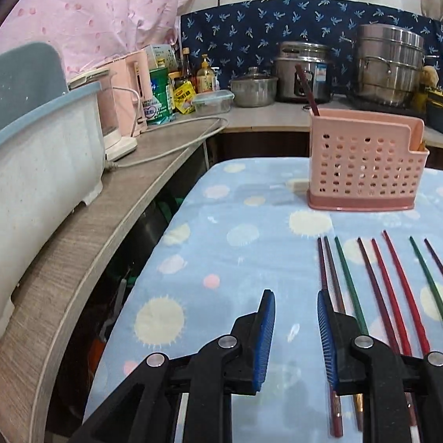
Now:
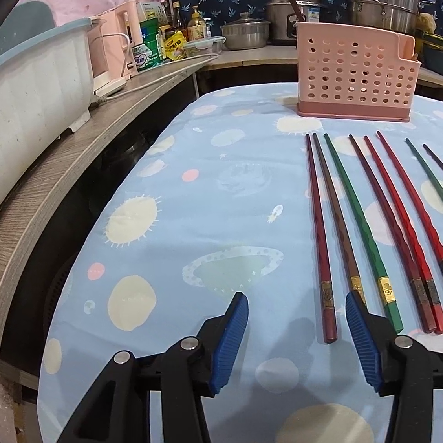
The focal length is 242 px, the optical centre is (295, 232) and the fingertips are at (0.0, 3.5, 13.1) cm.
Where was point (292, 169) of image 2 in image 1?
[306, 282]
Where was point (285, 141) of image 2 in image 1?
[298, 245]
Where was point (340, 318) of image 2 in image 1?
[345, 420]
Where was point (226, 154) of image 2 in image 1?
[243, 258]
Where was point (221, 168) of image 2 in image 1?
[240, 276]
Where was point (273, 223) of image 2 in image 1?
[291, 341]
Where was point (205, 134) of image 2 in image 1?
[220, 227]
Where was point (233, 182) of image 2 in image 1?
[252, 295]
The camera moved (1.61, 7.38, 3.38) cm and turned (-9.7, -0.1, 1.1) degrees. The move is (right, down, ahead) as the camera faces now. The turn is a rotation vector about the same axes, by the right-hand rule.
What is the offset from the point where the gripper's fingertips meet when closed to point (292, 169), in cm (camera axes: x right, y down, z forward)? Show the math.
In image 1: (306, 282)
Lens distortion: small
Without the rotation = (306, 282) rotated by (9.7, 0.1, -1.1) degrees = (307, 240)
Parallax in y = 240 − 169 = 71 px
Pixels from centre = 240 − 232 = 8 px
Depth = (focal length × move down − pixels from centre × move ahead) / parallax = (242 × 7.38 − 8 × 3.38) / 71 = (1785.96 − 27.04) / 71 = 1758.92 / 71 = 24.8 cm
Right of the camera ≈ -0.3 cm
Down from the camera ≈ -6.7 cm
Offset = (right, down, depth) − fingertips = (-0.3, -6.7, 24.8) − (0.0, 3.5, 13.1) = (-0.3, -10.2, 11.7) cm
Would closing now pinch that exact spot? no
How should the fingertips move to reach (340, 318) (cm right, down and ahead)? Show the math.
In image 1: (345, 420)
Lens distortion: too large to triangulate
Depth ≈ 14.4 cm
Right of the camera ≈ 2.8 cm
Down from the camera ≈ 5.4 cm
Offset = (right, down, depth) − fingertips = (2.8, 5.4, 14.4) − (0.0, 3.5, 13.1) = (2.8, 1.9, 1.3) cm
Would closing now pinch that exact spot? no
